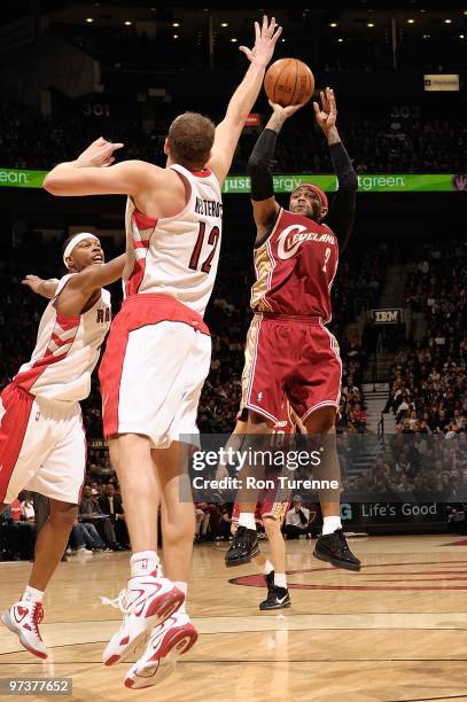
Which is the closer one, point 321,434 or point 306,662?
point 306,662

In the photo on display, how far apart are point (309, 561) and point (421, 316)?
16.6 metres

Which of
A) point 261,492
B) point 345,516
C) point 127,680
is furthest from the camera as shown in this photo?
point 345,516

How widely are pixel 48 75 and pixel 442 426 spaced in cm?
1943

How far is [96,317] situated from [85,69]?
97.1 feet

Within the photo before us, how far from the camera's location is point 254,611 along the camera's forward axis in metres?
7.95

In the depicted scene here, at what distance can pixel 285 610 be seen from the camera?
791cm

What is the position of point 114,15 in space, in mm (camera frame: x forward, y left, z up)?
(34500, 4015, 11293)

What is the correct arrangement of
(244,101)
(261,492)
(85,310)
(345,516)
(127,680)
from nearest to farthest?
(127,680)
(244,101)
(85,310)
(261,492)
(345,516)

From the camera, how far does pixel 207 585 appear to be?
34.8ft

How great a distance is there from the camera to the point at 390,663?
5391mm

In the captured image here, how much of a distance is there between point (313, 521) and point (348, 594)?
10.4 m

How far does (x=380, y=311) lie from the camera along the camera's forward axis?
29.3 metres

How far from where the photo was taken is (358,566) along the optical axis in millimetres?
6051

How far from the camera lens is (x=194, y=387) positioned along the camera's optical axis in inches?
174

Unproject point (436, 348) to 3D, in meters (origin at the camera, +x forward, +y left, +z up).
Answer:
(26.34, -5.22, 0.07)

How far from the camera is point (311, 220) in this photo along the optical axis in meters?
7.09

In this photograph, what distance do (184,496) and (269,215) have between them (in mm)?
2967

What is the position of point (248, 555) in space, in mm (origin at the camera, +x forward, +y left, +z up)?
(6578, -96, -1314)

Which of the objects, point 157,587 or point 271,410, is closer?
point 157,587

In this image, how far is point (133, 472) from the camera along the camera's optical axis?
419 cm

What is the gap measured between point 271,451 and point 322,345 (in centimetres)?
90

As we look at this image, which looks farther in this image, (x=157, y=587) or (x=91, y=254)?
(x=91, y=254)
